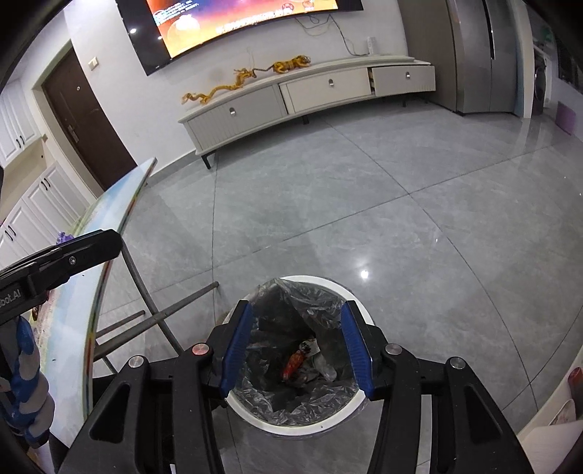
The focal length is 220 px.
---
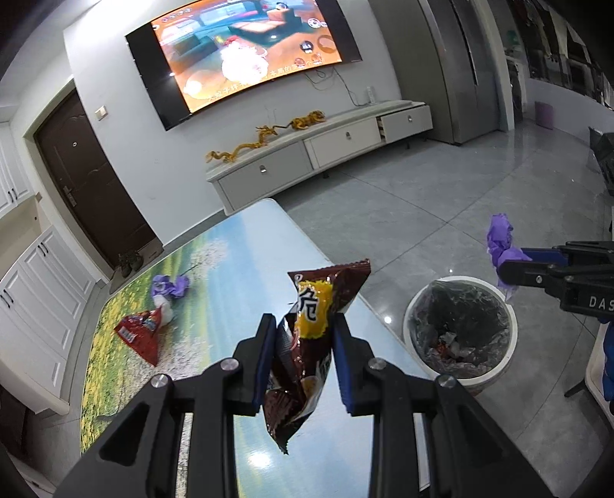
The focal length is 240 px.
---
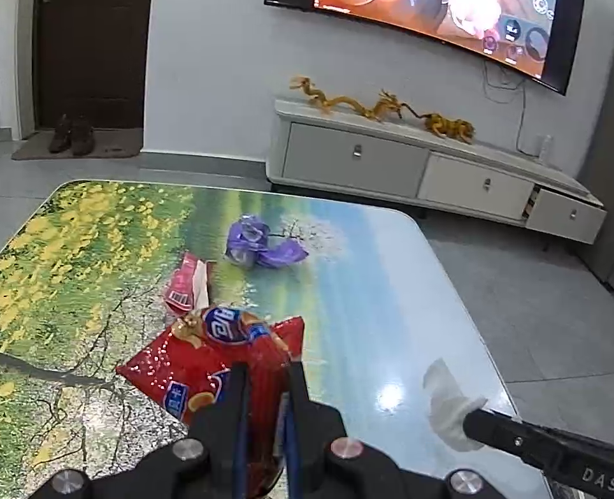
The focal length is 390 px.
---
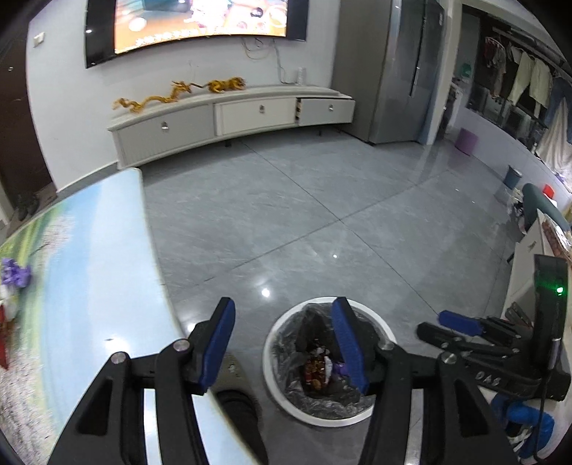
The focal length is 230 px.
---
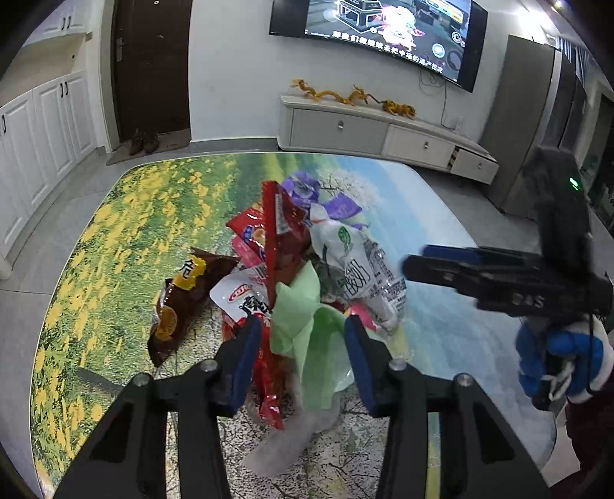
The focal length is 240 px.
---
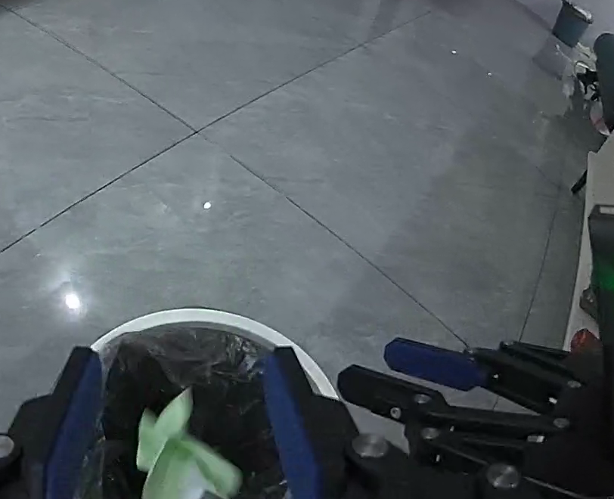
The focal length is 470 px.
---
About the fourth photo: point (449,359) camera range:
5.9 cm
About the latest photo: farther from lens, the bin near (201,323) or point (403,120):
Point (403,120)
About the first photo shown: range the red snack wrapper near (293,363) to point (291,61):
157.3 cm
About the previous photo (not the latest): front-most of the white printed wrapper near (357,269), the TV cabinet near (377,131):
The white printed wrapper
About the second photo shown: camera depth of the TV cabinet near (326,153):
145.6 cm
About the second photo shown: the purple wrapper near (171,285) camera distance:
36.5 cm
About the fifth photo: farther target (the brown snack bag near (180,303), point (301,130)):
Point (301,130)
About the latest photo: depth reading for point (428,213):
100.1 cm
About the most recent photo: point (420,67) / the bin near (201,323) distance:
138.2 cm
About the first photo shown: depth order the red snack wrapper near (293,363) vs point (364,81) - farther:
Point (364,81)
